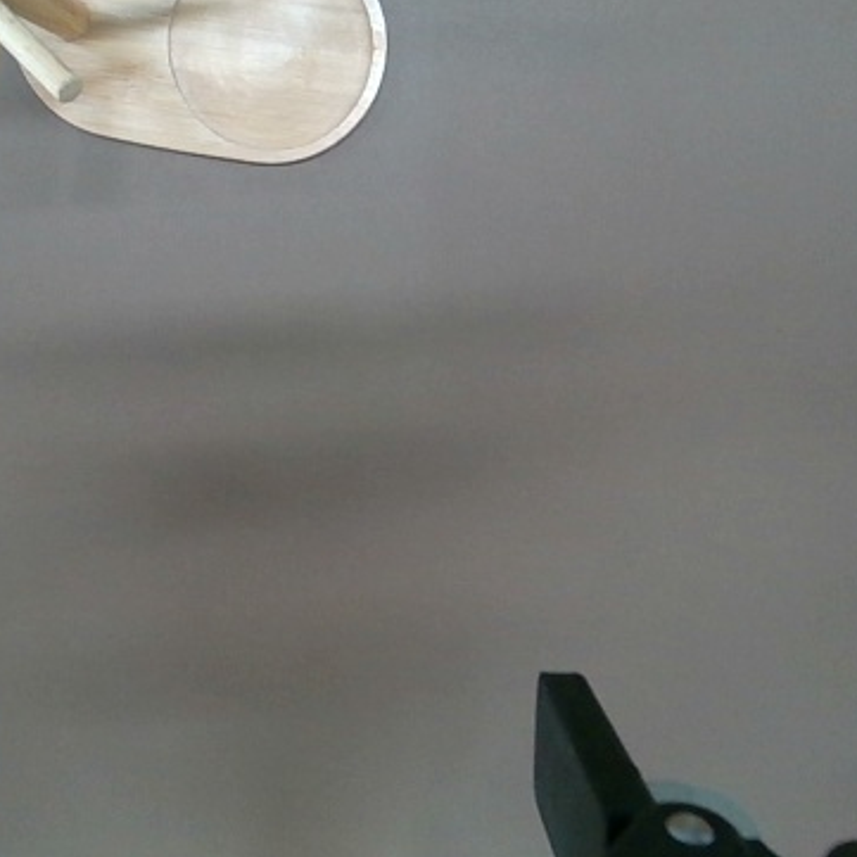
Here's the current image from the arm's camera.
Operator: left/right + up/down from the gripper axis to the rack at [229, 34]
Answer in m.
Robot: Left 0.048 m; up 0.205 m
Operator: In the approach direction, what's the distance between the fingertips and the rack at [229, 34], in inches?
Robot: 15.4 in
